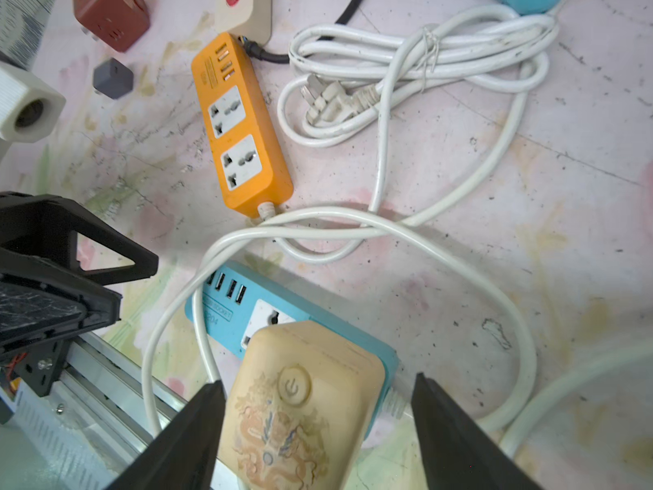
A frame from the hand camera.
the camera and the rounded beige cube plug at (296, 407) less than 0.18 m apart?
yes

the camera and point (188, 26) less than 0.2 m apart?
no

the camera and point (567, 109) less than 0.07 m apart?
no

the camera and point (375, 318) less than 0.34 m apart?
yes

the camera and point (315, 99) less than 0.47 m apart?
yes

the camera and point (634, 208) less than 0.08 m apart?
no

